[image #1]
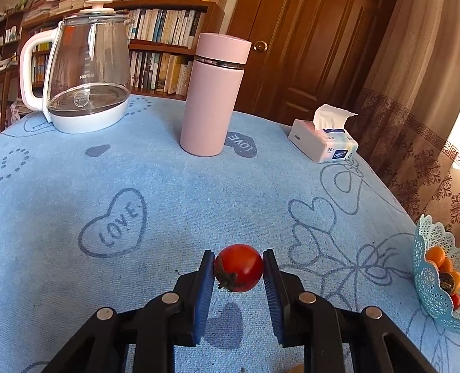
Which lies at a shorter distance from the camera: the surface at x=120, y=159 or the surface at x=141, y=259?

The surface at x=141, y=259 is closest.

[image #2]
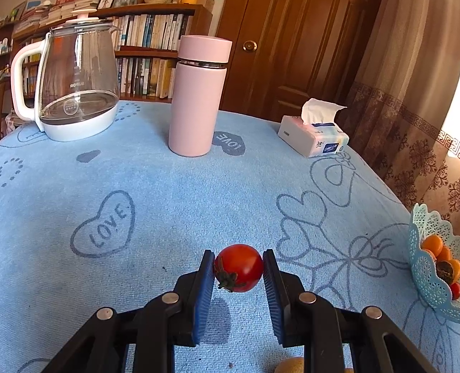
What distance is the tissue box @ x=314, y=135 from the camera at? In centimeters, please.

Looks like 35 cm.

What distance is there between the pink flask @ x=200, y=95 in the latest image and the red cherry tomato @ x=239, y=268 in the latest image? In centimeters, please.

Around 21 cm.

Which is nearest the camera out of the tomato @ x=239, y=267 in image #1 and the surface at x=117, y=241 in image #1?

That's the tomato @ x=239, y=267 in image #1.

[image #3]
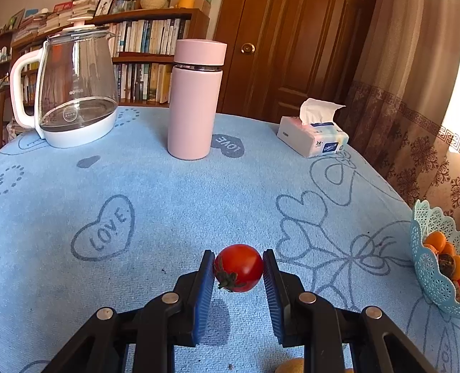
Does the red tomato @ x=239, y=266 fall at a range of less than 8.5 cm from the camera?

No.

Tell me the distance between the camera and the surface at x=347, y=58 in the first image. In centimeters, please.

The depth is 96 cm.

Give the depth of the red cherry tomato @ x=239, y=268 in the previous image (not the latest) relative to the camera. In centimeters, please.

Approximately 11 cm.

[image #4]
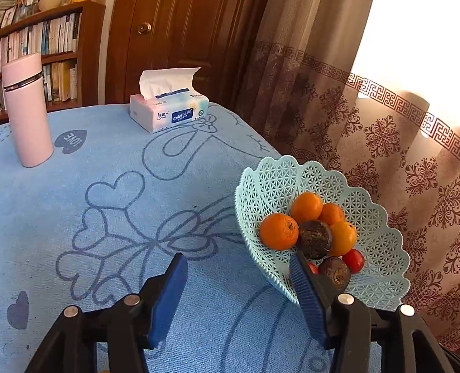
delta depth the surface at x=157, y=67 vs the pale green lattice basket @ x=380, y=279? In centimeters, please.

The gap is 85 cm.

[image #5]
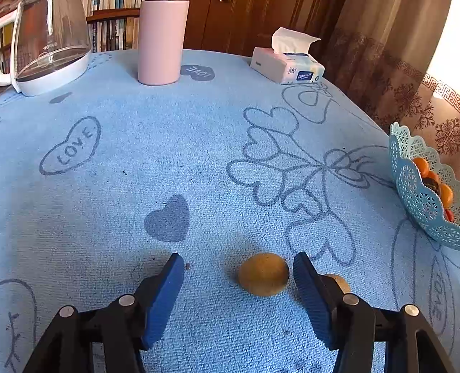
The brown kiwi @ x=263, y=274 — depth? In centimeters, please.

Depth: 11 cm.

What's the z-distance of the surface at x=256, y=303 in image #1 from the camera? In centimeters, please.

15 cm.

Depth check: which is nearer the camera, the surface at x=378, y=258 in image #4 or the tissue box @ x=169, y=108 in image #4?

The surface at x=378, y=258 in image #4 is the nearer one.

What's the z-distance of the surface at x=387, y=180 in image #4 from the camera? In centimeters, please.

Approximately 55 cm.

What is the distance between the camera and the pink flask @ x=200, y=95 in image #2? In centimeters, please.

Roughly 25 cm.

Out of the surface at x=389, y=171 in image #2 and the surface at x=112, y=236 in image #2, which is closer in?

I'd say the surface at x=112, y=236 in image #2.

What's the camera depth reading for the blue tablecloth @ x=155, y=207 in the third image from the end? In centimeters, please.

Roughly 21 cm.

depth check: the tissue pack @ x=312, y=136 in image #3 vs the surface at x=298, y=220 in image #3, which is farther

The tissue pack @ x=312, y=136 in image #3.

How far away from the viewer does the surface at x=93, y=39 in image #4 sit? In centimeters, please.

Depth: 76 cm.

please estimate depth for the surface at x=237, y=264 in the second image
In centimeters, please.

About 11 cm.

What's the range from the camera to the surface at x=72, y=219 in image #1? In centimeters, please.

Looks like 16 cm.

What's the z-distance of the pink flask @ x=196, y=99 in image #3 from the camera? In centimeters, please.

About 25 cm from the camera.

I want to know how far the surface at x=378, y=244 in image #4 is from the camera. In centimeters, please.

Maybe 22 cm.

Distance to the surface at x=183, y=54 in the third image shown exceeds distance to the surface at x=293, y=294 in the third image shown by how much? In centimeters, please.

14 cm.

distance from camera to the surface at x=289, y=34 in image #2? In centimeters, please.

It's 96 cm away.

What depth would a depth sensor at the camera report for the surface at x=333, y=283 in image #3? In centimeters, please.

The camera is 17 cm from the surface at x=333, y=283 in image #3.

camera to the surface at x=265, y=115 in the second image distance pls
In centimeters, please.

123 cm.

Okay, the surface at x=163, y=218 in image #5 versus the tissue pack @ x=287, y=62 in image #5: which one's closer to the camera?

The surface at x=163, y=218 in image #5, by the look of it.

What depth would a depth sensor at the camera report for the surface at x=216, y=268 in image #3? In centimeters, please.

Roughly 11 cm from the viewpoint.

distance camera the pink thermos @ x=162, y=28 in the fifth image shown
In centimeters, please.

The camera is 21 cm from the pink thermos @ x=162, y=28 in the fifth image shown.

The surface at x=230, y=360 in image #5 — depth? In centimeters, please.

9 cm or so.

